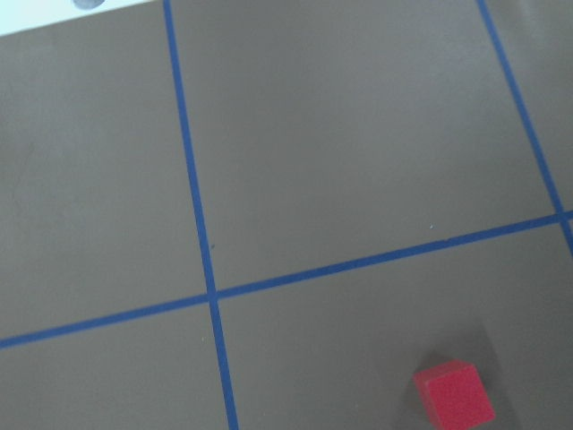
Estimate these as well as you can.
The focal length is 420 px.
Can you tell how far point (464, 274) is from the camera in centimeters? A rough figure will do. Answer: 47 centimetres
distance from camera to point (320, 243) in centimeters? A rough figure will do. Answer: 49 centimetres
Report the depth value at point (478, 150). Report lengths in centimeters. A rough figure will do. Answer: 51 centimetres
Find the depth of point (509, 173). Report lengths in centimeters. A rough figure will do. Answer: 50 centimetres
